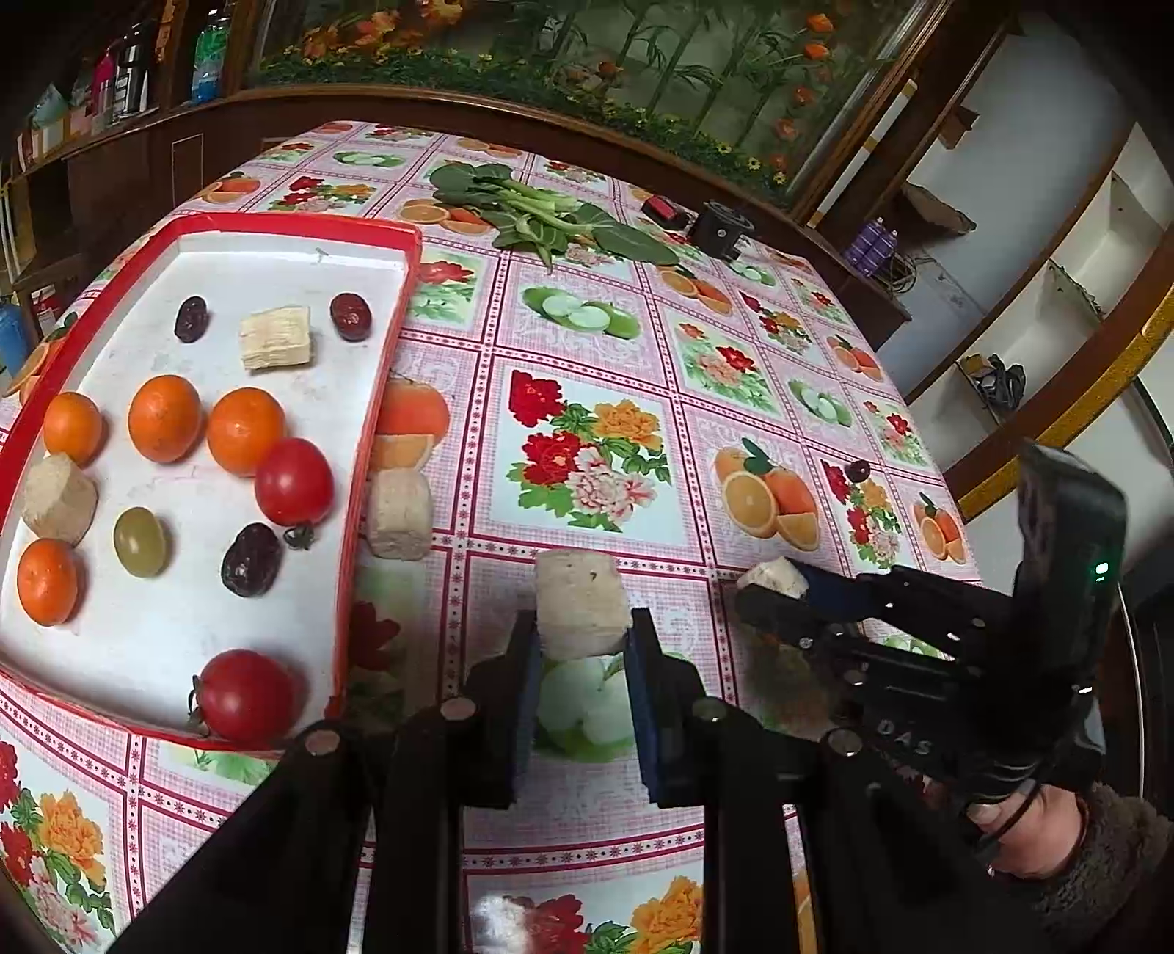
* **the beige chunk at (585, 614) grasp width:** 2.3 centimetres
